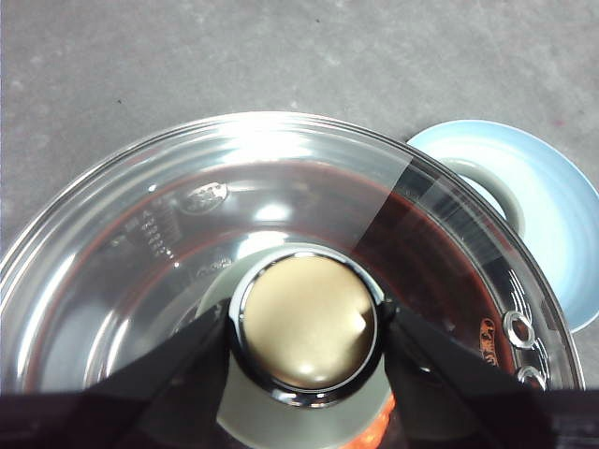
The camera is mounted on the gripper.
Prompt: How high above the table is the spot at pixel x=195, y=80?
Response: 0.0 cm

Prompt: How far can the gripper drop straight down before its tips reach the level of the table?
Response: 18.4 cm

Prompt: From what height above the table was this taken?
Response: 31.3 cm

